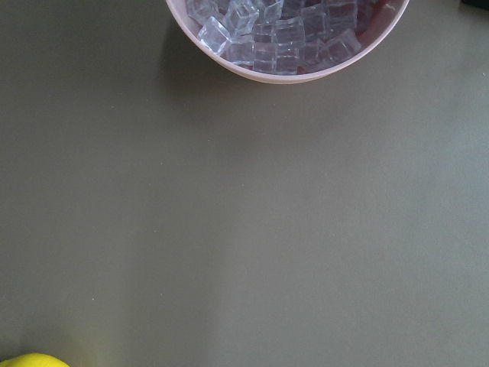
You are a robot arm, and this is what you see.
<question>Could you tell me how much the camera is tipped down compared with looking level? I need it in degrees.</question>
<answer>88 deg</answer>
